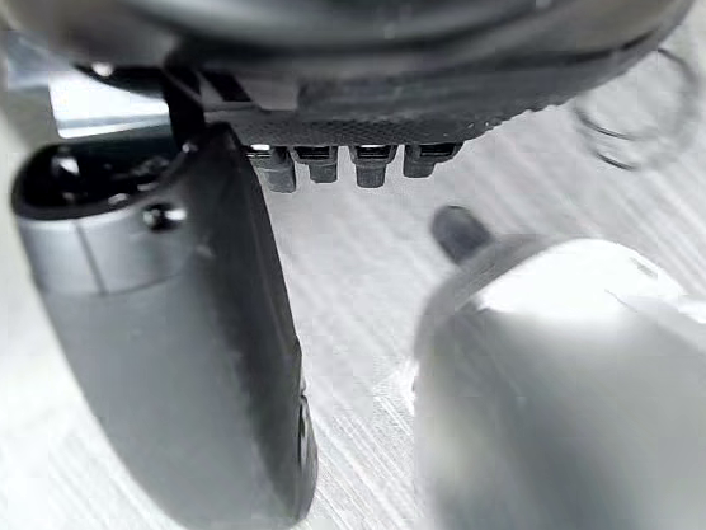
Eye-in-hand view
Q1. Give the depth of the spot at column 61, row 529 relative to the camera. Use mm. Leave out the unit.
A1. 728

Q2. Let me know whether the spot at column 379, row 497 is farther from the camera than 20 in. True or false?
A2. True.

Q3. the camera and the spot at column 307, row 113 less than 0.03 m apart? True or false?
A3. False.

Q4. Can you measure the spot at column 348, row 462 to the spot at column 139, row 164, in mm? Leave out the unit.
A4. 705

